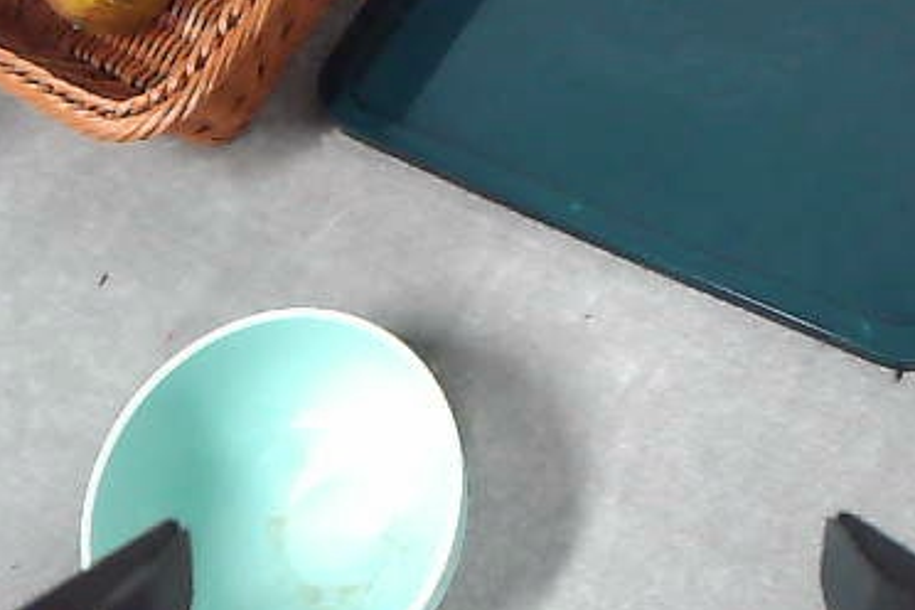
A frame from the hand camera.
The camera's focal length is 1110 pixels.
Input: Does the teal bowl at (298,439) lie on the left-hand or right-hand side of the gripper?
Output: Left.
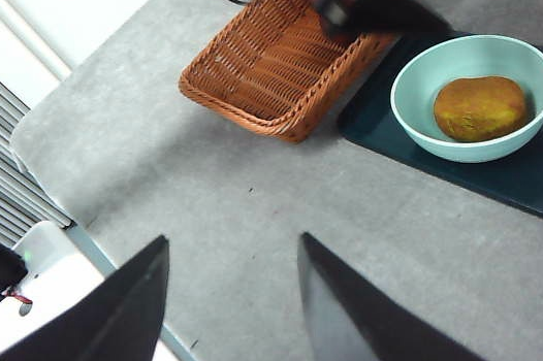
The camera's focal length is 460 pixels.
Input: Does the bowl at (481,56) lie on the left-hand or right-hand side of the gripper?
Output: Right.
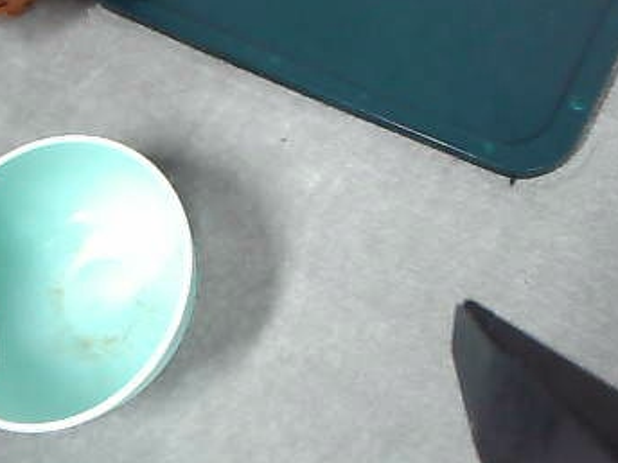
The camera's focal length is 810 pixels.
Input: Does the teal bowl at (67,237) lie on the left-hand or right-hand side of the gripper?
Output: Left.
